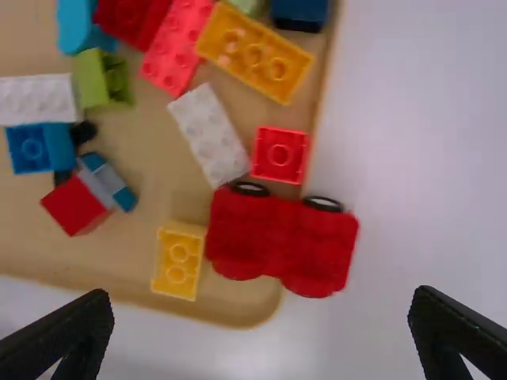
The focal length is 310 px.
Operator: Which direction, right or left, would a robot push the wooden tray at (143, 304) to get it to the longer yellow-orange brick at (253, 54)?
A: right
B: left
Robot: A
Operator: Looking through the camera, how would the yellow brick at (178, 265) have to move, left/right, up/down and forward/back, to end up at the longer yellow-orange brick at (253, 54)?
A: 0.052 metres to the left, 0.132 metres up, 0.031 metres back
B: 0.052 metres to the right, 0.132 metres up, 0.031 metres back
C: 0.052 metres to the right, 0.132 metres down, 0.031 metres back
D: 0.052 metres to the left, 0.132 metres down, 0.031 metres back
Robot: B
Operator: With respect to the image's vertical axis, is the longer yellow-orange brick at (253, 54) displaced down or up from the wooden tray at (143, 304)?
A: down
B: up
Robot: B
